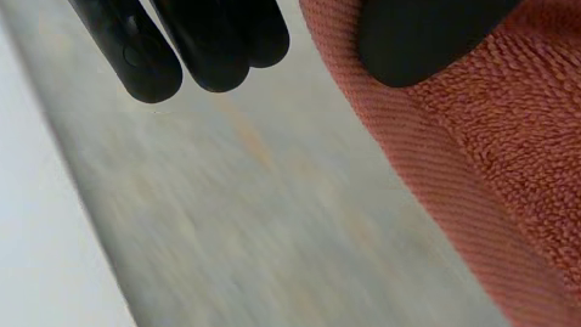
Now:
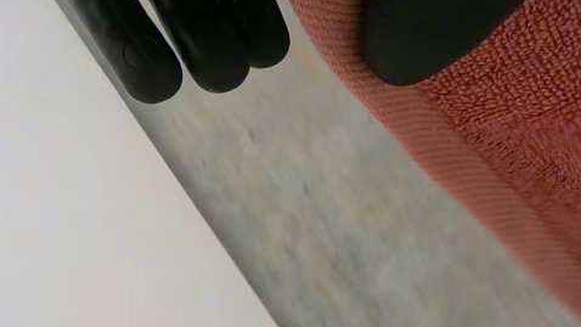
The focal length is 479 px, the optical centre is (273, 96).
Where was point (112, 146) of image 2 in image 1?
[42, 215]
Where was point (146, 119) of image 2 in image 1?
[87, 190]
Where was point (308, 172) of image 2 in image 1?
[243, 266]
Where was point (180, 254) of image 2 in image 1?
out of view
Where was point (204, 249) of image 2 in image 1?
out of view
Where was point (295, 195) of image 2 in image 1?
[227, 290]
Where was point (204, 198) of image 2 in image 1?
[132, 282]
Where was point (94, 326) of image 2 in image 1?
out of view
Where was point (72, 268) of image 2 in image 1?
out of view
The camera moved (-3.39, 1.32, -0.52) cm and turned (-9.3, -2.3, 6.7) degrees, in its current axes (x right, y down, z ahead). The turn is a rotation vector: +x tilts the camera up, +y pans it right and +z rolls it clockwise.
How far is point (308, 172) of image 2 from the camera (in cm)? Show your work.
Same point in image 1: (243, 266)
Lens distortion: small
With the camera's turn undone = (243, 266) rotated by (9.3, 2.3, -6.7) degrees = (278, 184)
Disparity in x = 278 - 308 = -30 px
Pixels from centre = 278 - 273 = 5 px
Depth = (focal length * move right - pixels from centre * move ahead) / disparity = (479 * (-3.39) - 5 * (-0.52)) / (-30) = (-1623.81 - (-2.6)) / (-30) = -1621.21 / (-30) = 54.0 cm
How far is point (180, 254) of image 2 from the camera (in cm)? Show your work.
Same point in image 1: out of view, so can't triangulate
Depth ≈ 51.5 cm
